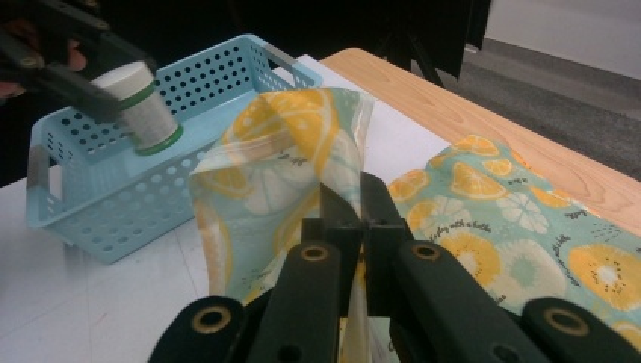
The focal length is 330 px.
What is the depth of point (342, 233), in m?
0.080
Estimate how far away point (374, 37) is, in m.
1.405
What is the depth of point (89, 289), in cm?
31.1
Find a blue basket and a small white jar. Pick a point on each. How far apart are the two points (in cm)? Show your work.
Blue basket: pixel (92, 212), depth ≈ 27.7 cm
Small white jar: pixel (145, 106), depth ≈ 21.6 cm
Offset across the image ≈ 10.8 cm
Depth offset = 27.7 - 21.6 = 6.1 cm
Distance = sqrt(offset across the image^2 + depth offset^2) = sqrt(10.8^2 + 6.1^2) = 12.4 cm
